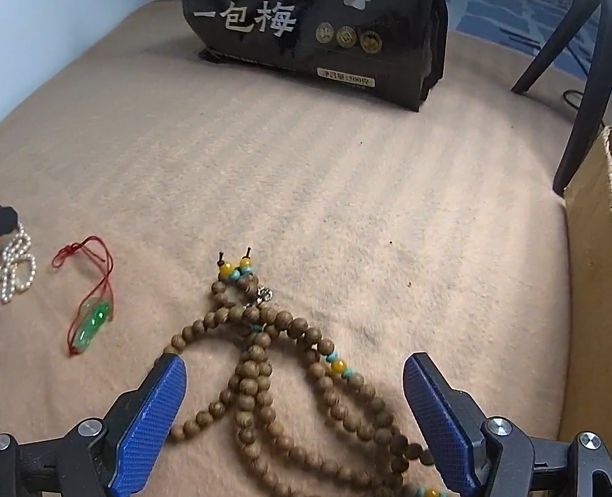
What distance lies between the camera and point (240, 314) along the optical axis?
13.9cm

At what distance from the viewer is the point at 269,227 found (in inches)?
6.89

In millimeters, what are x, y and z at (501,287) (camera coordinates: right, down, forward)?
(95, 18, 148)

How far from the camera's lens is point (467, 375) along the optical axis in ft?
0.415

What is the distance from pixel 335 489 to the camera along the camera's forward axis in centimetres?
10.4

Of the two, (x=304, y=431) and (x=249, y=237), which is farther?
(x=249, y=237)

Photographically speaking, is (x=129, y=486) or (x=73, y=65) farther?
(x=73, y=65)

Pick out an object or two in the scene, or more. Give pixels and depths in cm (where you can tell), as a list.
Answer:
- black tripod (599,61)
- black snack bag (319,0): 20.5 cm
- red cord (89,252)
- pale blue wall (10,5)
- wooden bead necklace (291,398)
- green pendant (94,322): 14.8 cm

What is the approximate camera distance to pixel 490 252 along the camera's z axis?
0.160m

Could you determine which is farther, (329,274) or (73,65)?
(73,65)

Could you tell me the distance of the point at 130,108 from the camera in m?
0.258

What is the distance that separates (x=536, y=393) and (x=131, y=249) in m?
0.215

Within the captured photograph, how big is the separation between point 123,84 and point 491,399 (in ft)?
1.285

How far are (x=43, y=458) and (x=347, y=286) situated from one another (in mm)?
133

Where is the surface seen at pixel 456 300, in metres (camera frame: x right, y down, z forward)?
(0.069, 0.023, 0.146)

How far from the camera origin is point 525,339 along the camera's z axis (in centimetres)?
13.2

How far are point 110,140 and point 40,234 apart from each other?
0.094 meters

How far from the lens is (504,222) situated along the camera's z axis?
17.0 cm
